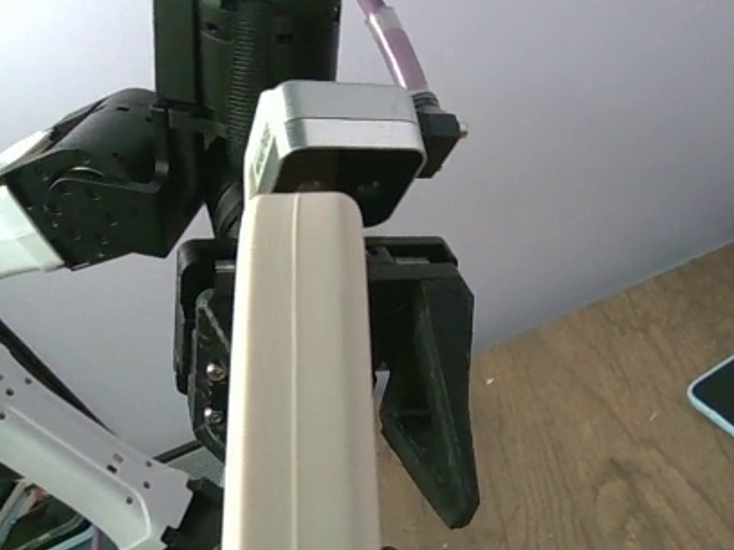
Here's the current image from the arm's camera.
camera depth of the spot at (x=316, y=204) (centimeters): 9
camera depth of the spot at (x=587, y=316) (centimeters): 72
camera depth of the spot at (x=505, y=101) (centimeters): 70
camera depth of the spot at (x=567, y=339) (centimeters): 70
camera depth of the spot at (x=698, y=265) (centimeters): 70
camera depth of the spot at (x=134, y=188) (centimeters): 30
